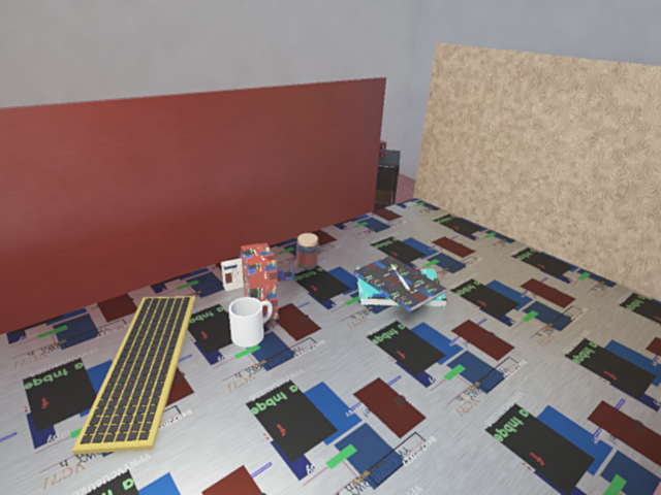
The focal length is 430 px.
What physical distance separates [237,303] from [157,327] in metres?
0.195

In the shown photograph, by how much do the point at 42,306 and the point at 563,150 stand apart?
5.294 feet

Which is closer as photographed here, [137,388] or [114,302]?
[137,388]

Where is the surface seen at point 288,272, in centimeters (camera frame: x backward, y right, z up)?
(-124.5, -12.2, -7.4)

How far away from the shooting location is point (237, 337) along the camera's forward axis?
0.962 meters

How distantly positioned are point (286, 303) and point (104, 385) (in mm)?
448

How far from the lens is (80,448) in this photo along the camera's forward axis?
28.40 inches

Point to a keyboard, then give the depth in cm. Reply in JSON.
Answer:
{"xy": [138, 380], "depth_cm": 85.1}

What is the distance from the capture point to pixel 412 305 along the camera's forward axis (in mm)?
1077

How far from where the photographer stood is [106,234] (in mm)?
1283

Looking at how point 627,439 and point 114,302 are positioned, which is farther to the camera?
point 114,302

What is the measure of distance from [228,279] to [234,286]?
29 mm

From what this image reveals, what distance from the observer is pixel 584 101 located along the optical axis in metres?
1.200

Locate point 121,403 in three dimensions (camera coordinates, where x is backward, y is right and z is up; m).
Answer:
(-0.800, -0.393, -0.294)

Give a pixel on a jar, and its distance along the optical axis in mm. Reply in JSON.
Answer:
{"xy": [308, 251], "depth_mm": 1226}

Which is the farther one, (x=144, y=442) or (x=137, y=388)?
(x=137, y=388)

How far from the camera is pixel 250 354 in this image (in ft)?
3.118

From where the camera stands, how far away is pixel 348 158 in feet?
5.897

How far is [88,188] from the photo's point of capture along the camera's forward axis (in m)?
1.198

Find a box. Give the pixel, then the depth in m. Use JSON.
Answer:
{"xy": [260, 275], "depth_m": 0.981}

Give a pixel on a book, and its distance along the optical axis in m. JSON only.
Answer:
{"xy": [395, 287], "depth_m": 1.146}
